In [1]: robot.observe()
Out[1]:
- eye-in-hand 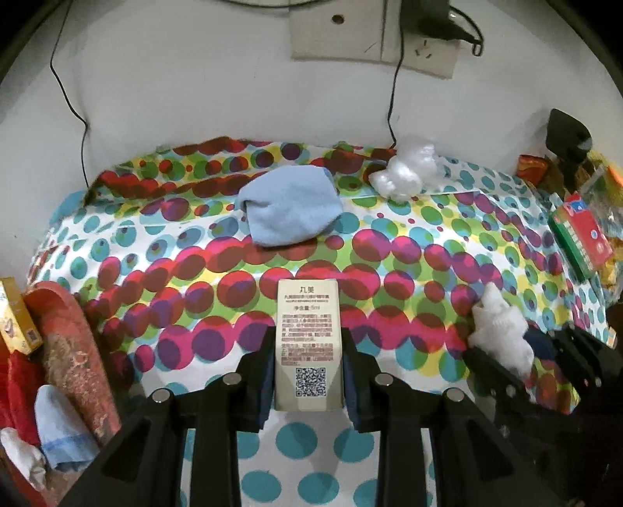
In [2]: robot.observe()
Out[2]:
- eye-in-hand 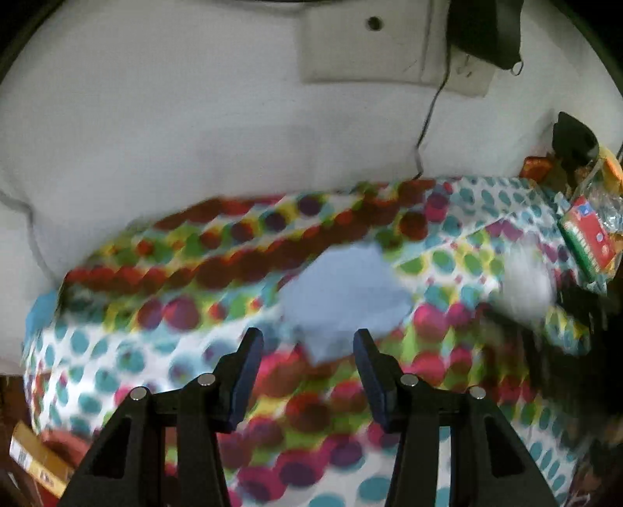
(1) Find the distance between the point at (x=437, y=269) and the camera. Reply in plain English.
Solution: 17.6 cm from the camera.
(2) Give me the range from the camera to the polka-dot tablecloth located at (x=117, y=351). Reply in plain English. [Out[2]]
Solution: The depth is 13.2 cm.
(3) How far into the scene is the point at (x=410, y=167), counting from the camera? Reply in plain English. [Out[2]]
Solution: It's 20.1 cm away.
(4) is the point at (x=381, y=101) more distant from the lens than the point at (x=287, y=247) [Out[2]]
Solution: no
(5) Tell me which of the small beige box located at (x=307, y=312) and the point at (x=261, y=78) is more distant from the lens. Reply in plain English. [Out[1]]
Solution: The point at (x=261, y=78) is farther.
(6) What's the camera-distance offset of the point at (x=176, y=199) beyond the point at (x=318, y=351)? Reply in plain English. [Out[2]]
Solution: Roughly 2.9 cm.
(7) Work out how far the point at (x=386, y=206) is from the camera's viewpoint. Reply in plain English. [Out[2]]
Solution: Around 20.2 cm.
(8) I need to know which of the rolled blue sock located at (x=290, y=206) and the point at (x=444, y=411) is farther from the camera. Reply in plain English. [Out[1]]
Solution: The rolled blue sock located at (x=290, y=206), it's more distant.
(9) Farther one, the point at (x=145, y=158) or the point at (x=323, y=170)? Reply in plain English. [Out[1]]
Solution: The point at (x=145, y=158), it's more distant.
